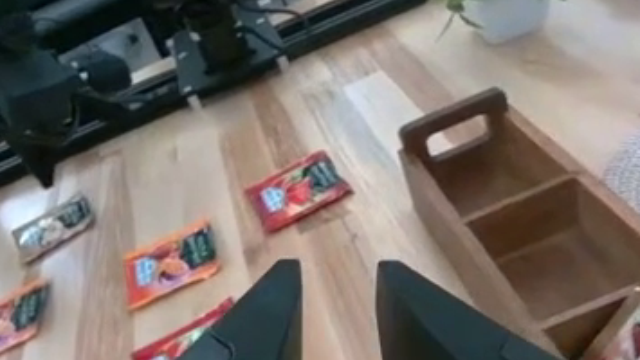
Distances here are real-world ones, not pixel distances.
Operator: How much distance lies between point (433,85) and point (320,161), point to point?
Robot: around 5.1in
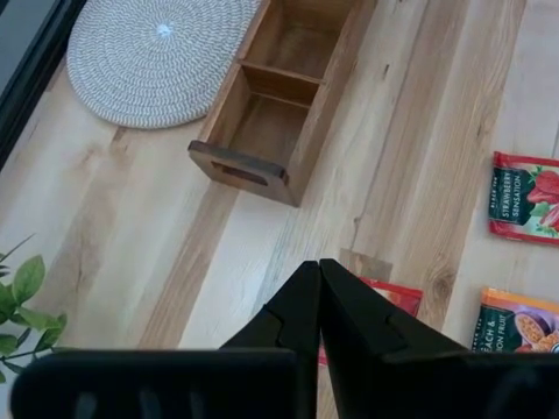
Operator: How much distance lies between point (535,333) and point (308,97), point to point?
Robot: around 9.1in
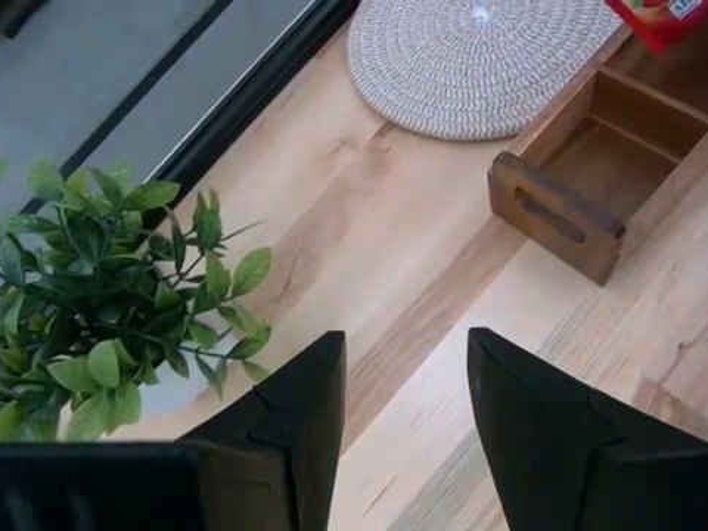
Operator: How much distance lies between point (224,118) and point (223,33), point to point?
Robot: around 62.1in
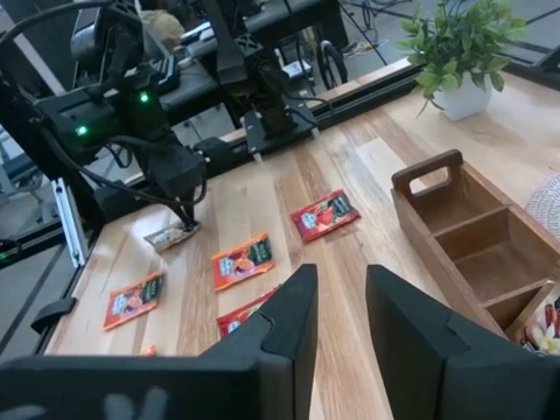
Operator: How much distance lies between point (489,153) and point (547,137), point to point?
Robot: around 2.5in
